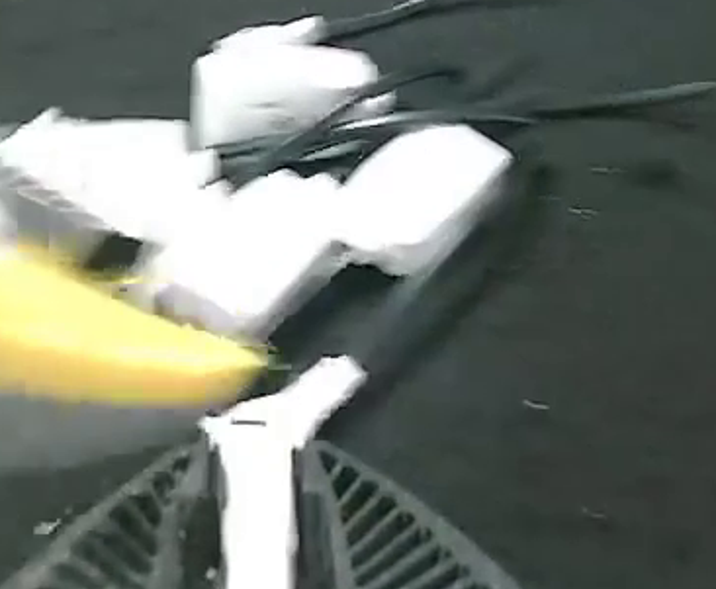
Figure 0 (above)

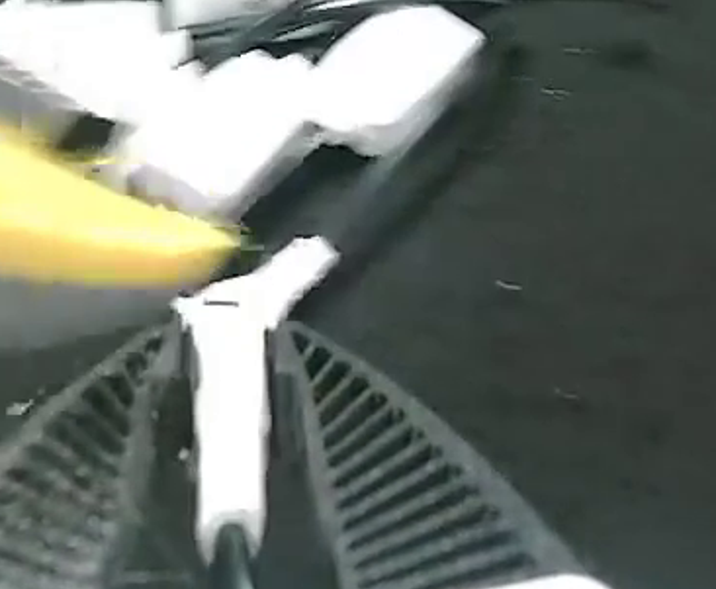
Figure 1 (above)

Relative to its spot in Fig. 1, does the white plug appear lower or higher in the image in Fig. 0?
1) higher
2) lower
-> 2
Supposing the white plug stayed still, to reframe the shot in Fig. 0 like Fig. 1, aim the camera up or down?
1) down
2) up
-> 1
